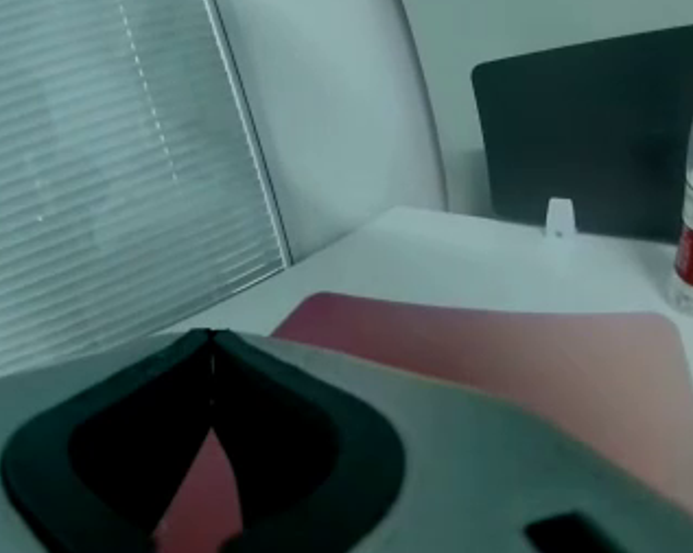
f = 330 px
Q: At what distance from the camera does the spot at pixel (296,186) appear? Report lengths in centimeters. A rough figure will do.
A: 59
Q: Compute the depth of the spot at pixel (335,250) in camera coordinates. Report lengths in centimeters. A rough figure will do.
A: 62
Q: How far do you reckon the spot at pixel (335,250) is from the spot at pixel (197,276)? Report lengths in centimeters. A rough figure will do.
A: 25
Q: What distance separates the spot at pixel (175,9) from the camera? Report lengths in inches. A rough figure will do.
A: 14
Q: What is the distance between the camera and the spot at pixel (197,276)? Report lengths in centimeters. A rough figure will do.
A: 55
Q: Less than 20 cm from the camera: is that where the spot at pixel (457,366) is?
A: No.
